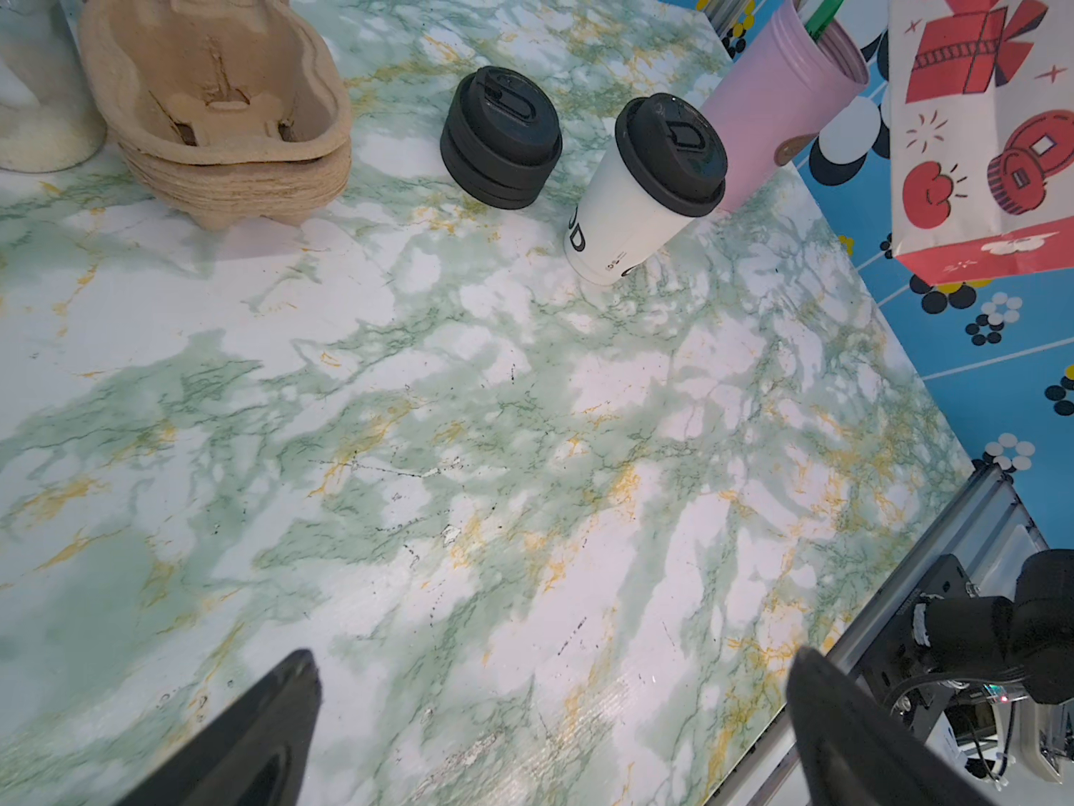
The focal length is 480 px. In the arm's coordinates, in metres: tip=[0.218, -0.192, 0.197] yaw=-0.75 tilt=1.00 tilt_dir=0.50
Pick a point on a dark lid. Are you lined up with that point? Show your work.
Dark lid: at (671, 147)
Where the gripper would land, going straight down: (382, 662)
Offset right in the image ≈ 0.112 m
Offset up in the image ≈ 0.266 m
Image right, in the arm's axes = (cos(yaw), sin(yaw)) = (cos(-0.75), sin(-0.75)) = (0.732, -0.682)
Image up, in the arm's axes = (-sin(yaw), cos(yaw)) = (0.682, 0.732)
Move = offset right × image right + offset up × image up = 0.112 × (0.732, -0.682) + 0.266 × (0.682, 0.732) = (0.263, 0.118) m
Goal = tip + move = (0.218, -0.192) + (0.263, 0.118) = (0.481, -0.074) m
Length of the move = √(0.263² + 0.118²) = 0.288 m
Lined up (within 0.02 m)? 0.288 ≥ 0.02, so no
